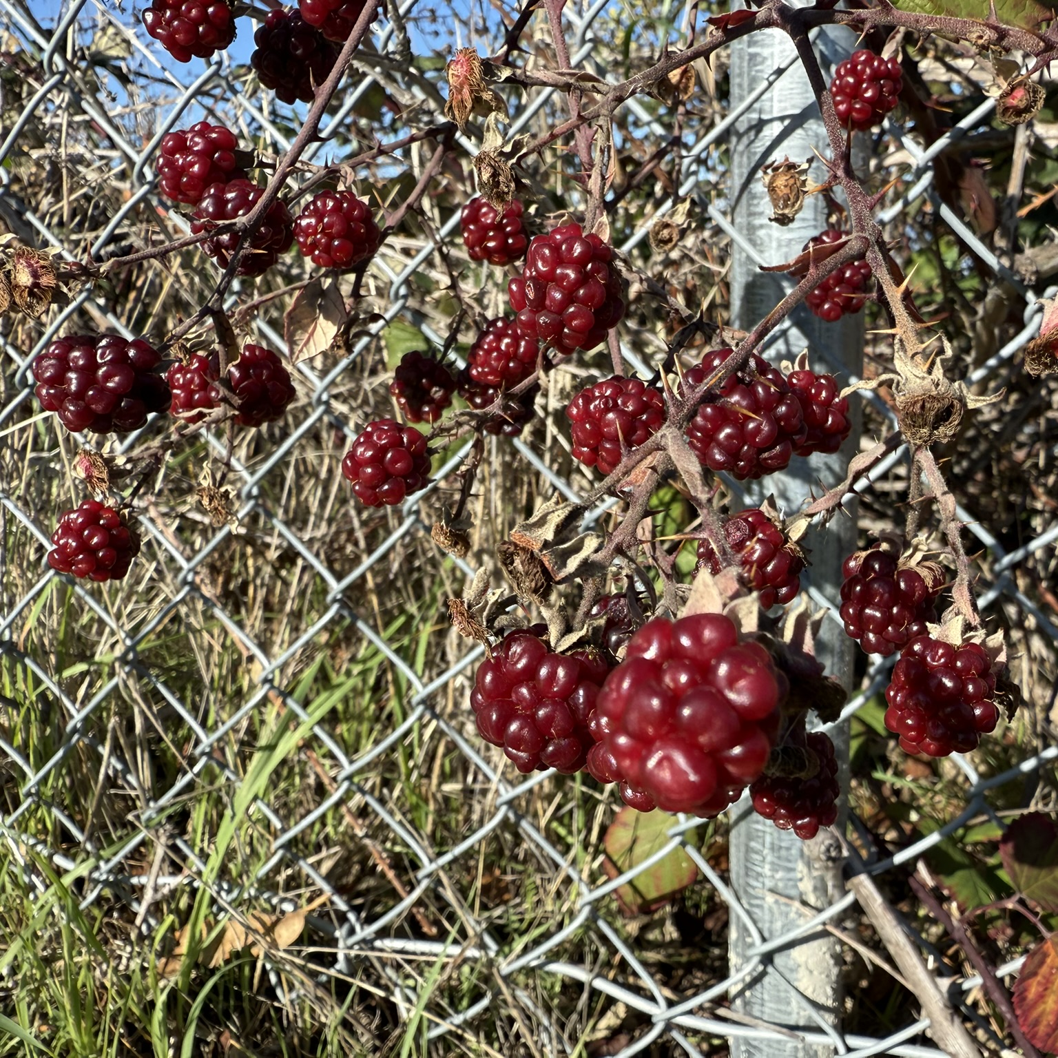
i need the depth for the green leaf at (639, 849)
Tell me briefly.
Roughly 0.360 meters from the viewpoint.
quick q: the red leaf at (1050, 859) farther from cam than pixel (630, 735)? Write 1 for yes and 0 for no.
1
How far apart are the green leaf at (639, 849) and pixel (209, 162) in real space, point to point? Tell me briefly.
Somewhere around 0.182 meters.
